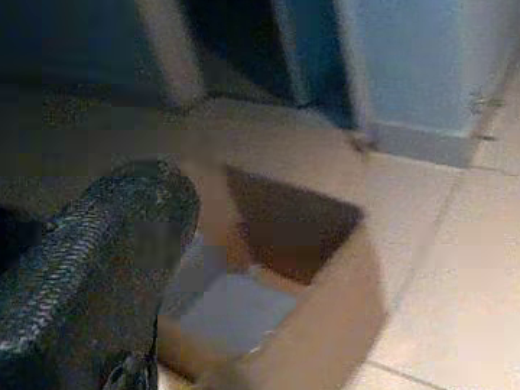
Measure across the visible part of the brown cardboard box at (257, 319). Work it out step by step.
Physical span ≈ 30.6 cm
Edges: (182, 308), (374, 337)
Apparent span = √((374 − 182)² + (337 − 308)²) = 194 px
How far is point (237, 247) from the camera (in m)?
1.077
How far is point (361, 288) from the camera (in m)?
0.886
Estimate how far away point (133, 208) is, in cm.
7.9
